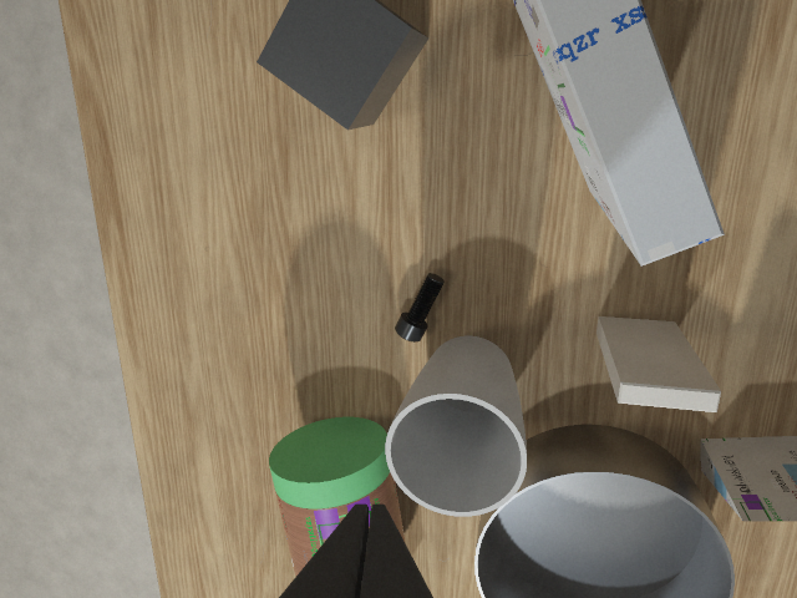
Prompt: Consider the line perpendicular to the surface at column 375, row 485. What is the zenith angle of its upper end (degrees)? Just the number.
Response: 61

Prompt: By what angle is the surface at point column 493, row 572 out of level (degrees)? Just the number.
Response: 87

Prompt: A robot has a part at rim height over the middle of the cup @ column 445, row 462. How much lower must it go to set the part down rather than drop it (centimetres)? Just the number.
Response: 8

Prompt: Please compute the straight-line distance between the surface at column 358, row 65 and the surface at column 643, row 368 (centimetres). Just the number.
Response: 17

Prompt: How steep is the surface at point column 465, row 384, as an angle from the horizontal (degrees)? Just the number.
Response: 88

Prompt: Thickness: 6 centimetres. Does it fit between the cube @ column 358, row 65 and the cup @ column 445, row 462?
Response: yep

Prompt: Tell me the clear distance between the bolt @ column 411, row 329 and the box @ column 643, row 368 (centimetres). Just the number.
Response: 8

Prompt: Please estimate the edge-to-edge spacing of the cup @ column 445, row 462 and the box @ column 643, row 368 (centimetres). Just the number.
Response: 4

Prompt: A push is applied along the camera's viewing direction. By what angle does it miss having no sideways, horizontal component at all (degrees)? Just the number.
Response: 22

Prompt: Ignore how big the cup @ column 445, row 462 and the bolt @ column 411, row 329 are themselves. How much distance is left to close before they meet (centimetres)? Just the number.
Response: 1

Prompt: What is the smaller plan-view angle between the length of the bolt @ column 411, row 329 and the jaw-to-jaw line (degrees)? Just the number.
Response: 65

